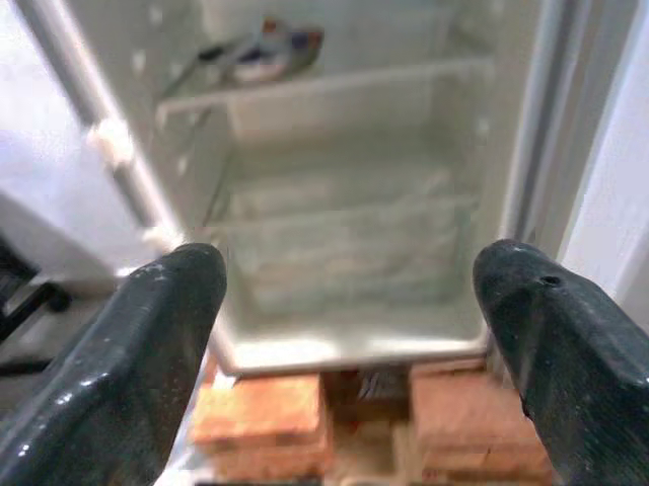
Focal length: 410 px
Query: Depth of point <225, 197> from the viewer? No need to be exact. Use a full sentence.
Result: The depth of point <225, 197> is 68 cm.
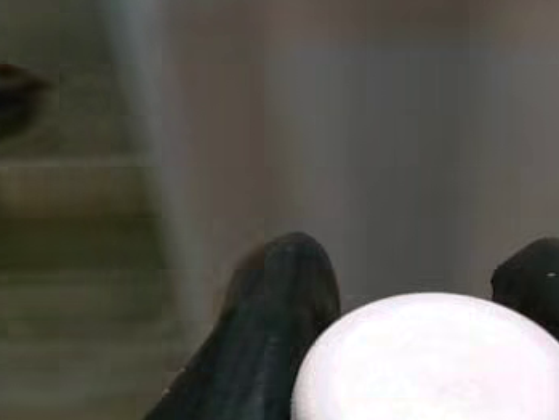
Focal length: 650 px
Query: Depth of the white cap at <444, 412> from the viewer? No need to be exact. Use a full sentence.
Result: The depth of the white cap at <444, 412> is 6 cm.
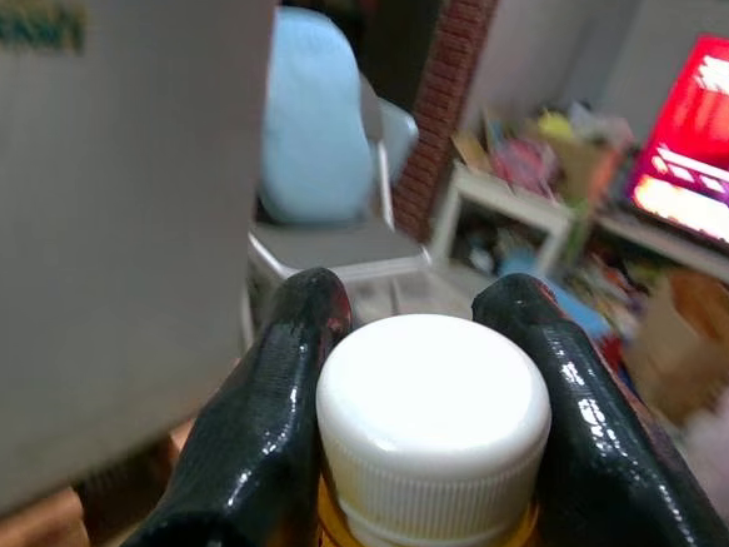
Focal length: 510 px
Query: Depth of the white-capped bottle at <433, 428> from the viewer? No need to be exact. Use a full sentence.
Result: The depth of the white-capped bottle at <433, 428> is 6 cm.
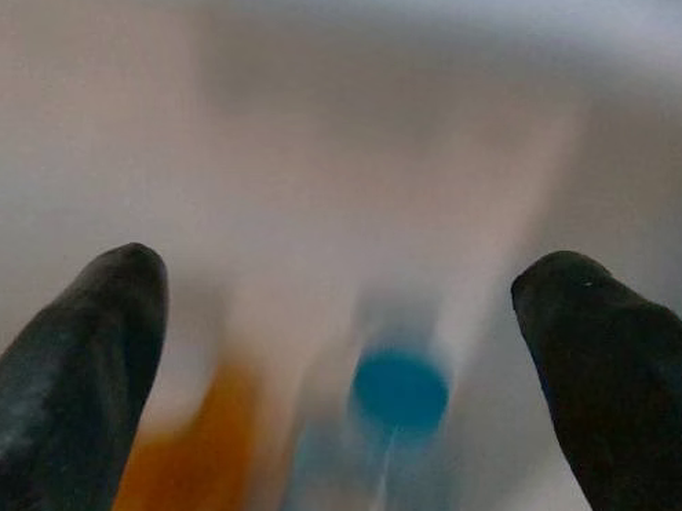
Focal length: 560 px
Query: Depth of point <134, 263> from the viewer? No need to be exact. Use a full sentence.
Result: The depth of point <134, 263> is 9 cm.
